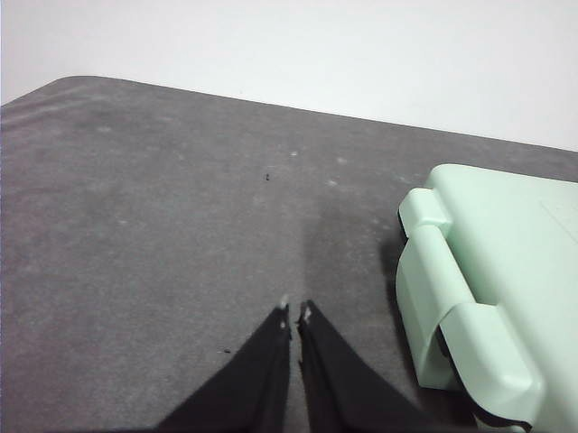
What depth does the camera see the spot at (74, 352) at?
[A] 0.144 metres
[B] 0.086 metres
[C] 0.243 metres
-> C
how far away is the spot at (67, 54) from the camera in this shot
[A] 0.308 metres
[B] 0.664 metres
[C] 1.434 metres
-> B
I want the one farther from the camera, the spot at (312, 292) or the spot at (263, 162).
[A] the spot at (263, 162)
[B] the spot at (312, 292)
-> A
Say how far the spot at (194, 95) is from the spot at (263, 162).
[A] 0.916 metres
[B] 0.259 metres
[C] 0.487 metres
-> B
